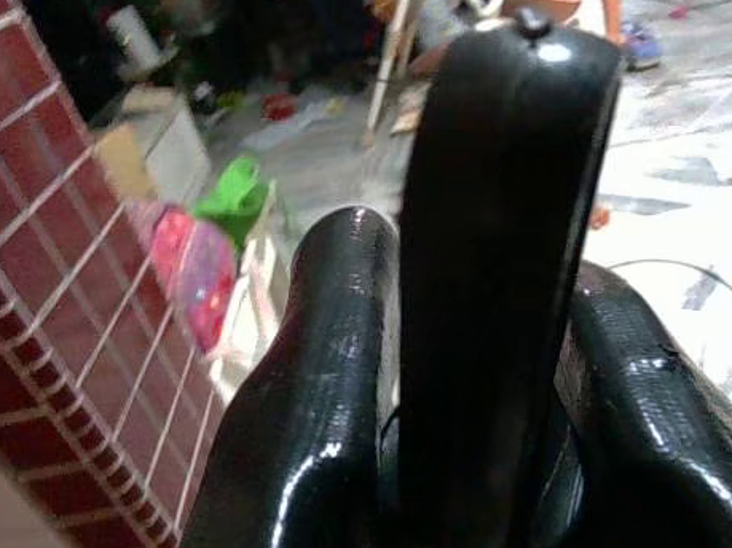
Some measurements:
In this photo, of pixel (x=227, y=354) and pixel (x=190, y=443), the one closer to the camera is pixel (x=190, y=443).
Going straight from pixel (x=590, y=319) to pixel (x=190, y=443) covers 54 cm.
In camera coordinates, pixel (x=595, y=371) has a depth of 6 cm.
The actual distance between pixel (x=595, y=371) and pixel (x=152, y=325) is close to 52 cm.
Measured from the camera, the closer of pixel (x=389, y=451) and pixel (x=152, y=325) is pixel (x=389, y=451).
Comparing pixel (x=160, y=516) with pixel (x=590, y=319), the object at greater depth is pixel (x=160, y=516).
